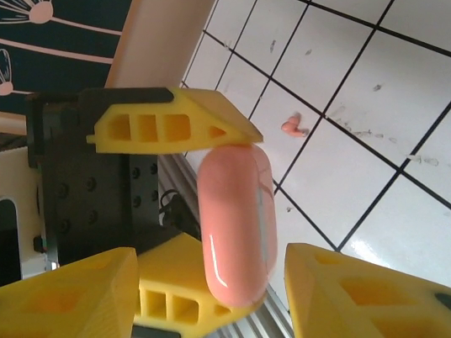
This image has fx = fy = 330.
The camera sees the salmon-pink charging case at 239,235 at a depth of 11.3cm.
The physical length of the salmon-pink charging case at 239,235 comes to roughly 5.6cm.
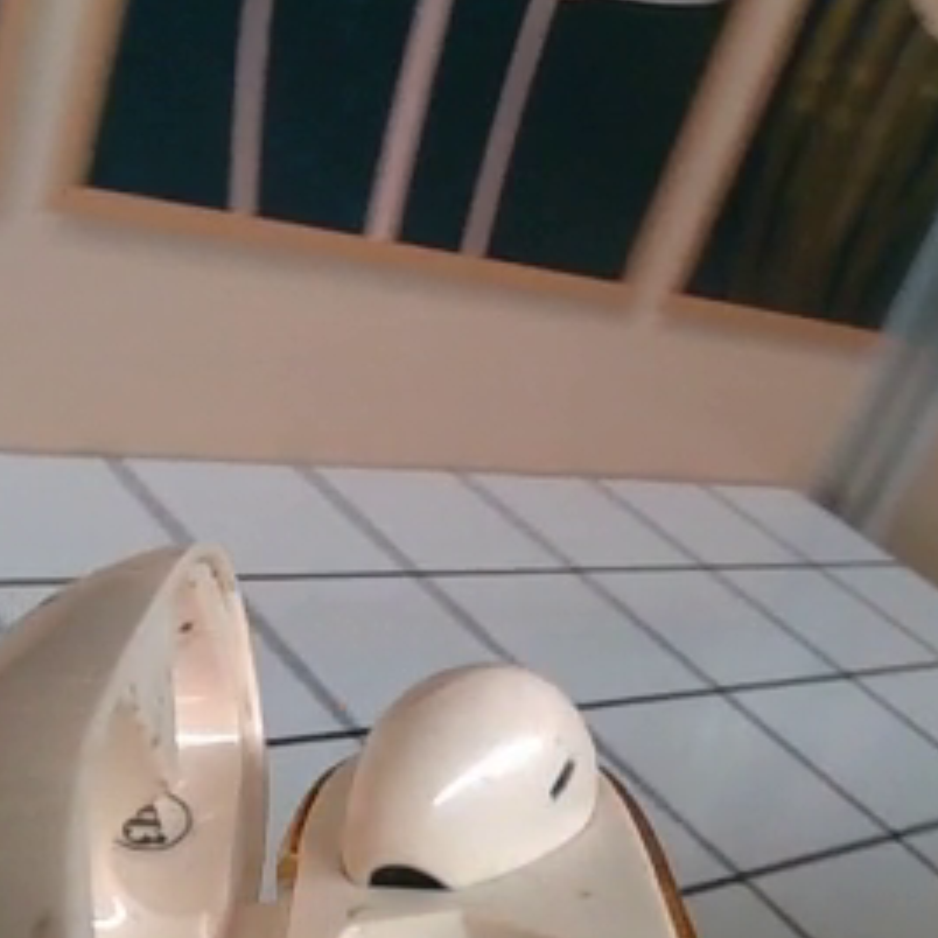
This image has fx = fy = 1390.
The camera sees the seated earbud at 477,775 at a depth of 8.1cm.
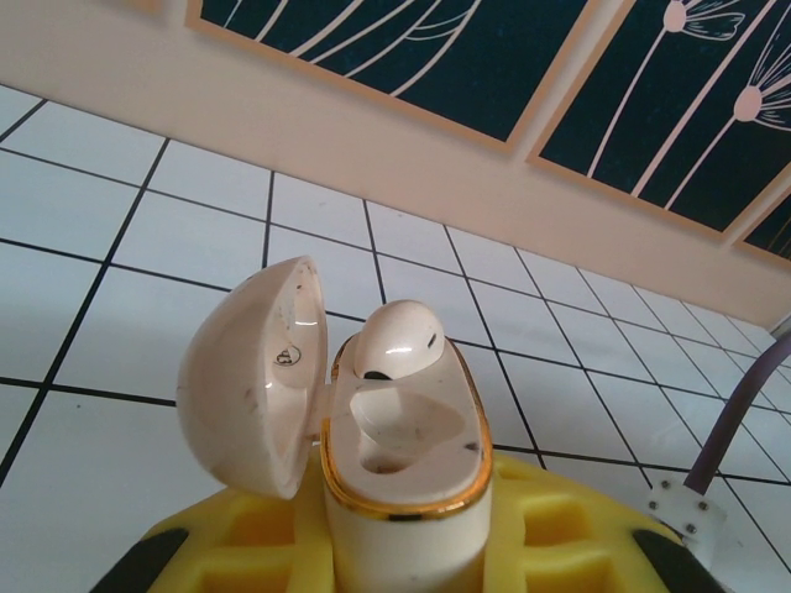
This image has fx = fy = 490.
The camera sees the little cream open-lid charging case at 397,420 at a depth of 7.3cm.
